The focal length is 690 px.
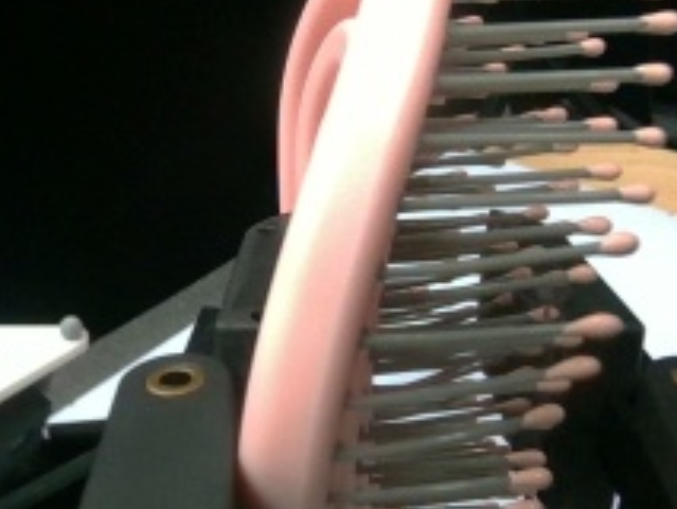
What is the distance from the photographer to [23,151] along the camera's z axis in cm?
100.0

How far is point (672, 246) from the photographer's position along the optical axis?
43.5 cm

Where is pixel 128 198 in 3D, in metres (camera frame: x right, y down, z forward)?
(-0.347, -0.093, 1.138)

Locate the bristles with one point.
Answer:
(522, 249)

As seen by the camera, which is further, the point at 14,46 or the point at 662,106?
the point at 662,106

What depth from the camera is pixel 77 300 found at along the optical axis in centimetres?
114.8

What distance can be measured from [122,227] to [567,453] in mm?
1141

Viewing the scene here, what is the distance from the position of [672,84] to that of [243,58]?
0.90 meters

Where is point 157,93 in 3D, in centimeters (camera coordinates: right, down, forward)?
(-29.2, -25.9, 110.2)

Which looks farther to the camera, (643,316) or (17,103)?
(17,103)

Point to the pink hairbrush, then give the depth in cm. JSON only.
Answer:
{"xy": [357, 249], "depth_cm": 6.1}

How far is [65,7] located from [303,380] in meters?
1.06

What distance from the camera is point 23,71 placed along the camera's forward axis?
37.98 inches

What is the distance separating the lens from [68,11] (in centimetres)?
97.7

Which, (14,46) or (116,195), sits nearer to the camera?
(14,46)

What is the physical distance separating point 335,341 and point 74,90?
1065 mm

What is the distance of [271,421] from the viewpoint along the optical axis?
2.42 inches

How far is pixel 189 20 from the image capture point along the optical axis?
1097 mm

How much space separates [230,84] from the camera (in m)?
1.19
